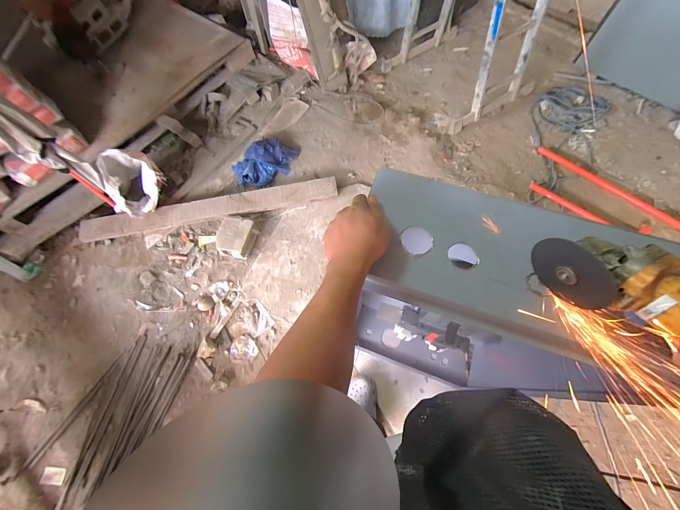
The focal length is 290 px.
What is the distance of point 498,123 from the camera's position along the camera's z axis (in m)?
1.889

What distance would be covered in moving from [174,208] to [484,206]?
1704 millimetres

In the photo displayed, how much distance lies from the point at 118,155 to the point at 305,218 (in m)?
1.053

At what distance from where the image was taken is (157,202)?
1636 mm

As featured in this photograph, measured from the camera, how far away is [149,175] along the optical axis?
1.615 meters

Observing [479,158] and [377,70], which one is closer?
[479,158]

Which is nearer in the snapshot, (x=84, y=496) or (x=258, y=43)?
(x=84, y=496)

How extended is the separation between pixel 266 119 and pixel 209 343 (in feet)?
4.806

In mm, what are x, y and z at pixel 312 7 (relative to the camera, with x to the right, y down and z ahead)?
(-170, -1511, 1748)

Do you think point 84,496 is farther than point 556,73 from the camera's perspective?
No

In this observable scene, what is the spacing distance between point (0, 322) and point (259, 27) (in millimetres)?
2509

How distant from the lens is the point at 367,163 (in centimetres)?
176.7

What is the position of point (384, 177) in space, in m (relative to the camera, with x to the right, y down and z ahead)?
(0.076, -0.131, 0.486)

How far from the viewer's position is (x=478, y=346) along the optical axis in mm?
1275

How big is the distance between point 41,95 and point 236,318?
1876 mm

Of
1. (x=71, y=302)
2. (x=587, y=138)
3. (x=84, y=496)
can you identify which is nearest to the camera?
(x=84, y=496)

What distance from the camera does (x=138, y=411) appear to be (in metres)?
1.299

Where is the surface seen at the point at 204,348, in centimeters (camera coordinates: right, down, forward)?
(-65.6, 45.3, 138.1)

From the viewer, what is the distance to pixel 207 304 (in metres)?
1.492

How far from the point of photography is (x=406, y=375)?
1.302m

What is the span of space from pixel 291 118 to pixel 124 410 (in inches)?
72.35

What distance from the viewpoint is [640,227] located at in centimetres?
149.8

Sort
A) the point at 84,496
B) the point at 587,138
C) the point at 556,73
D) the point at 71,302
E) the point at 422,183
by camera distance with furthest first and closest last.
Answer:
the point at 556,73 > the point at 587,138 > the point at 71,302 > the point at 84,496 > the point at 422,183
